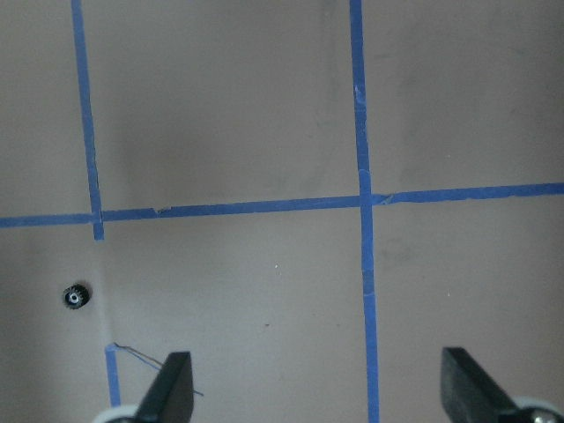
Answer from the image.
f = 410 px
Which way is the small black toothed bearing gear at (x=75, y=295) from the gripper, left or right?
Left.
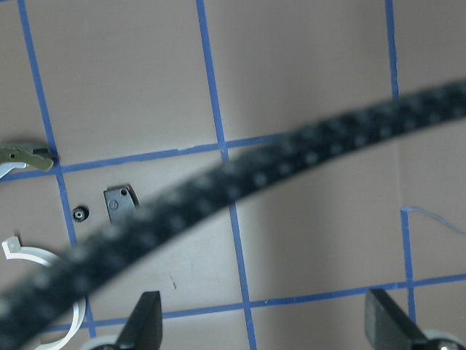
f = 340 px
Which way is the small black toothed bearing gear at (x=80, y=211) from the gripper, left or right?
Left.
